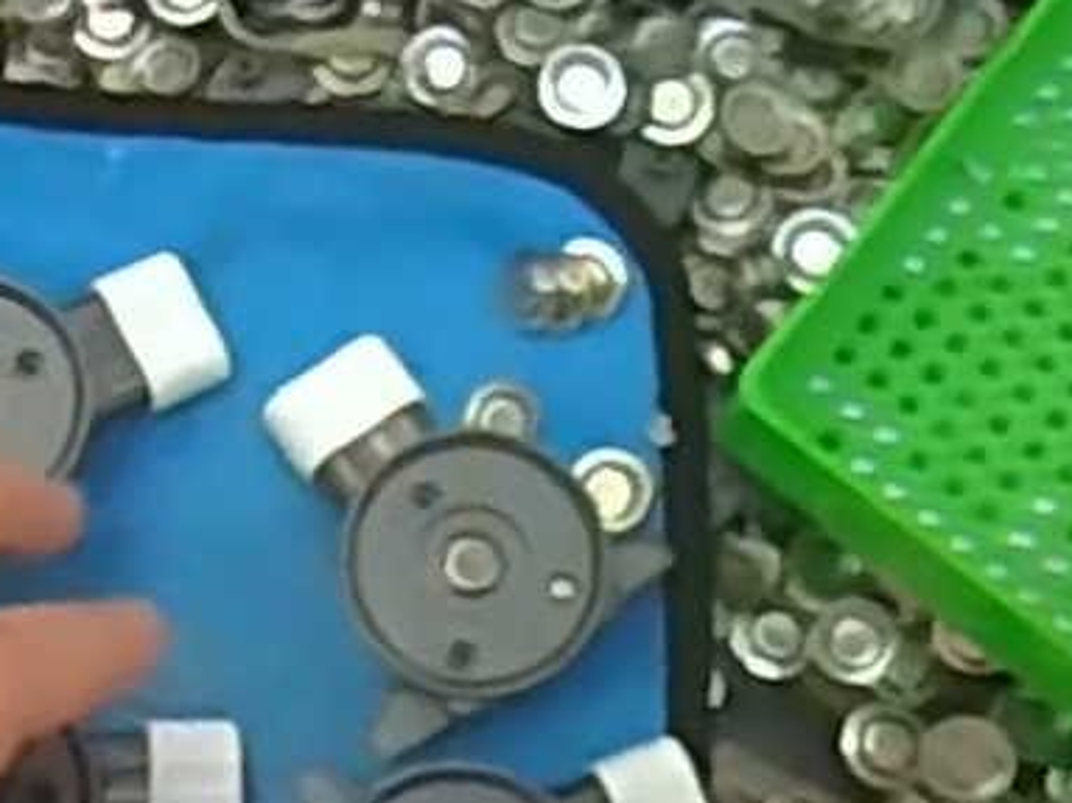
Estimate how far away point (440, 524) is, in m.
0.351
